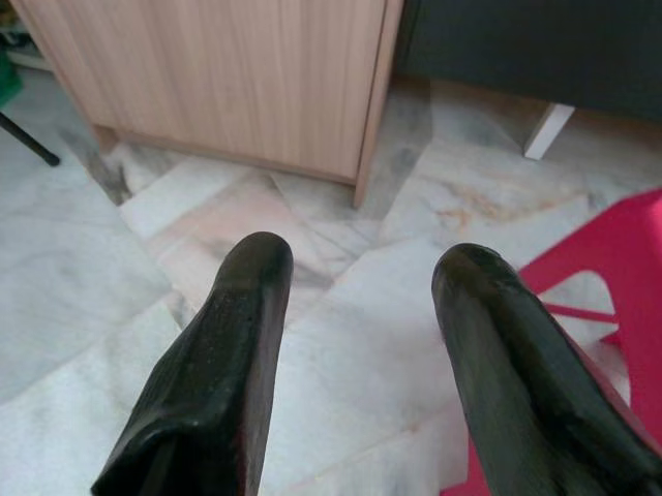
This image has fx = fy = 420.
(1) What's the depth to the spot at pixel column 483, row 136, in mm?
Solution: 1012 mm
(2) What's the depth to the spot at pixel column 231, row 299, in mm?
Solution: 71 mm
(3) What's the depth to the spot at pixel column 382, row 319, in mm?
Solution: 750 mm
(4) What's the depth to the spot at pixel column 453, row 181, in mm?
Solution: 930 mm
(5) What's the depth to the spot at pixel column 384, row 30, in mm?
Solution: 547 mm
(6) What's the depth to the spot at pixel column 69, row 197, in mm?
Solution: 838 mm
